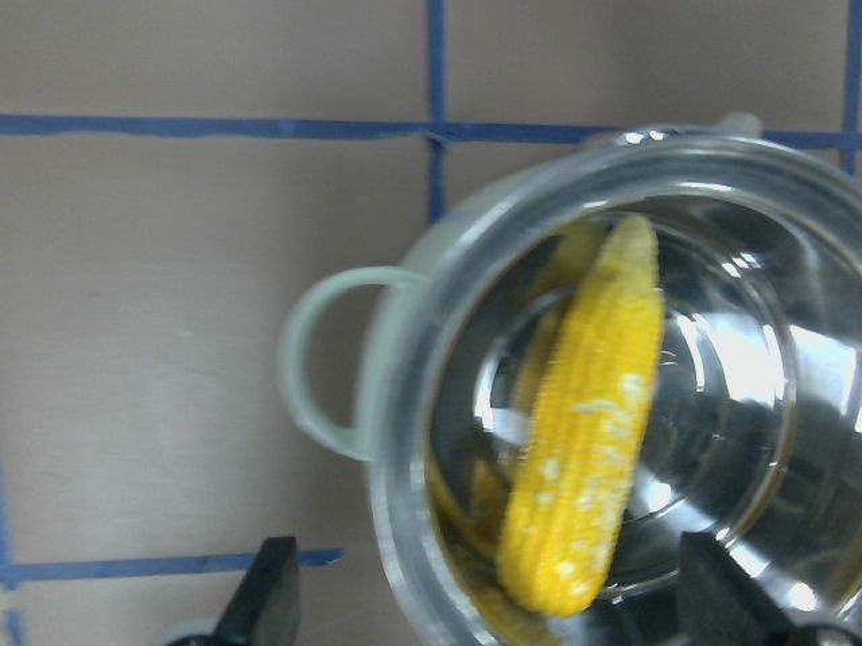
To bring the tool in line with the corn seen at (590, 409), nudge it right.
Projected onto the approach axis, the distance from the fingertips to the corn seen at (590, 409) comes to 106 millimeters.
